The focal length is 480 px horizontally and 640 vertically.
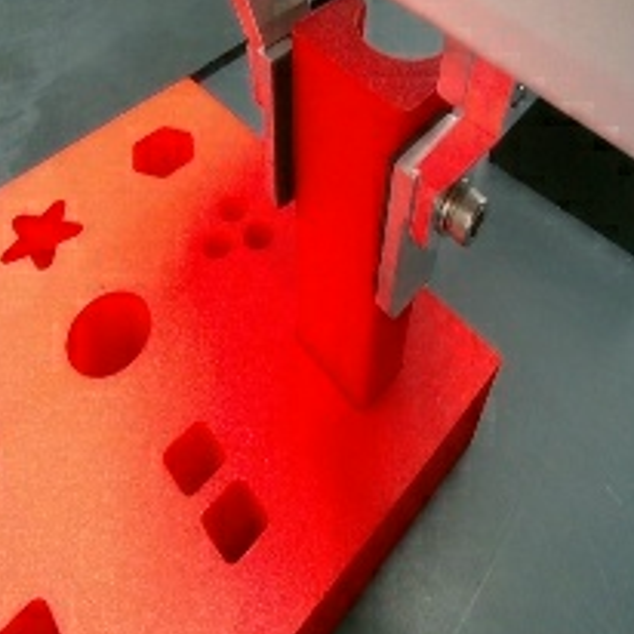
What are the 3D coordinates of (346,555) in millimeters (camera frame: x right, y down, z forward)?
(10, 62, 166)

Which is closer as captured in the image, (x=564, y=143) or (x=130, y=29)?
(x=564, y=143)

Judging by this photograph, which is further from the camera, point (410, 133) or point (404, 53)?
point (404, 53)

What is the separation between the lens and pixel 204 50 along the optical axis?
39.4 cm

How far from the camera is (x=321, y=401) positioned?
19.5 cm

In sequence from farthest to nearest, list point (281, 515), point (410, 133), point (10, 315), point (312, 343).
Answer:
point (10, 315), point (312, 343), point (281, 515), point (410, 133)

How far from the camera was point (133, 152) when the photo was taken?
27.9cm

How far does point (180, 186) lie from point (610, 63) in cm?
22.8

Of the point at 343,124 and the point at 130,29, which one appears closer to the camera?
the point at 343,124

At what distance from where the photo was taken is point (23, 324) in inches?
8.47

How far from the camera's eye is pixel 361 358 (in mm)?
172

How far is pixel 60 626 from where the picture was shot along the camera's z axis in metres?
0.15

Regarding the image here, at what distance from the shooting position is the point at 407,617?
0.20 meters

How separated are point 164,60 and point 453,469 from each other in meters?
0.31

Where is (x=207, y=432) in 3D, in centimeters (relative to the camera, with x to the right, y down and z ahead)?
(-4.4, 3.5, 19.2)

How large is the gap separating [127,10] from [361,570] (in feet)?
1.12

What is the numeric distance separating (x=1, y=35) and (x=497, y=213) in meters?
0.34

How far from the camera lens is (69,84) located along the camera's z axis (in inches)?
13.40

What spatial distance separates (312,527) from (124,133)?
0.21 metres

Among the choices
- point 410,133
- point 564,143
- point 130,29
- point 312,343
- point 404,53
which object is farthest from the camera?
point 404,53

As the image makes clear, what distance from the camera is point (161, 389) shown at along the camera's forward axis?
0.20 meters

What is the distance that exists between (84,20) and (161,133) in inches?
4.85

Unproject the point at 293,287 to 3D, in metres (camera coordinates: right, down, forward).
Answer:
(-0.011, -0.010, 0.225)
